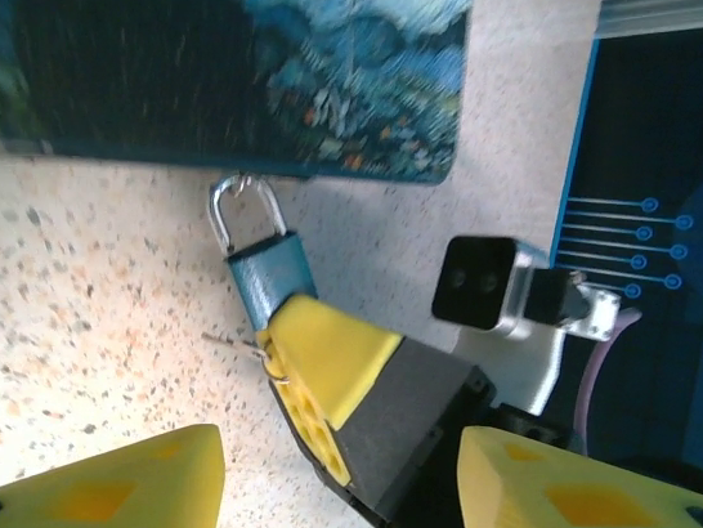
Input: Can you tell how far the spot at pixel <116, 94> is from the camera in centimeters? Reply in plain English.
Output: 8.4cm or so.
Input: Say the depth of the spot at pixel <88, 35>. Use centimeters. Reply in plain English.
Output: It's about 7.9cm away.
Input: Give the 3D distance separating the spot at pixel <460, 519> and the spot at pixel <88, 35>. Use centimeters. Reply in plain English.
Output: Straight line: 16.0cm.
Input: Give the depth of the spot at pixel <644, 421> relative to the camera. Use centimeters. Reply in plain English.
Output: I'd estimate 59.7cm.
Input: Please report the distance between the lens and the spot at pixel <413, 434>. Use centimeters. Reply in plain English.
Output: Depth: 16.3cm.
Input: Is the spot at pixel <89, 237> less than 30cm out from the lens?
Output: yes
